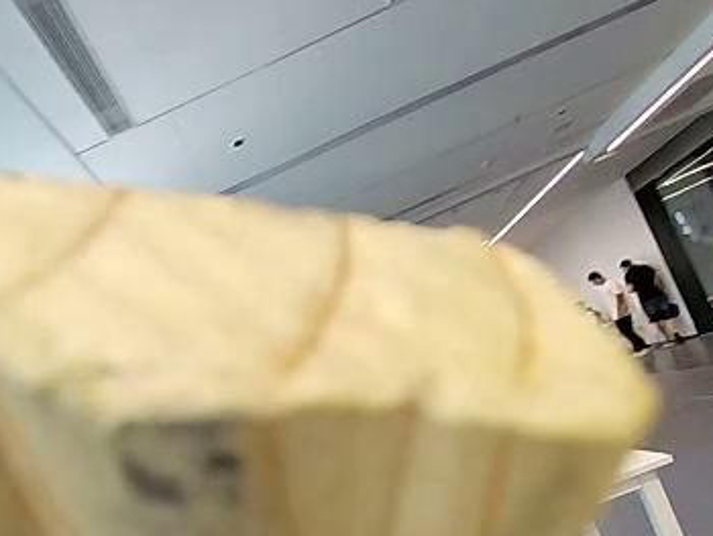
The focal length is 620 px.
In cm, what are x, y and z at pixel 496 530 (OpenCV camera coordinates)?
(1.2, 2.2, 5.1)

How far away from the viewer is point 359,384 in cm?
4.7

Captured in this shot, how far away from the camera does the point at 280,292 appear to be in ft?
0.170

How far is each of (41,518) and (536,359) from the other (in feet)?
0.144

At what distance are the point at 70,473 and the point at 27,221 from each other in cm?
2.3

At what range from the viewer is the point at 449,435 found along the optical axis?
4.7 centimetres

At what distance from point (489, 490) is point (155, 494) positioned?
1.07 inches

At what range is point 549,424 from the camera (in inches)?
1.91

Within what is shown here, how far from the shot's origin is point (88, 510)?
0.153 ft

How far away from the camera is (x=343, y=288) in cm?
5.4

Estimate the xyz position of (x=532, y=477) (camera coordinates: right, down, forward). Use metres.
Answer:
(0.014, 0.017, 0.050)

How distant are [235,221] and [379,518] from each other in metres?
0.030

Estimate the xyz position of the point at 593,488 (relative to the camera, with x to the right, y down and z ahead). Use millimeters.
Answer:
(19, 18, 51)

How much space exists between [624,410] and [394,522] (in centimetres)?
2.0

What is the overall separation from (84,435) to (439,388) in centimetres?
2.7

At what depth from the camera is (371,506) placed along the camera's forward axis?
50 mm

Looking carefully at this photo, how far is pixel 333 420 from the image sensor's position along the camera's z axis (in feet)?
0.150

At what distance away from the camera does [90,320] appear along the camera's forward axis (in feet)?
0.153
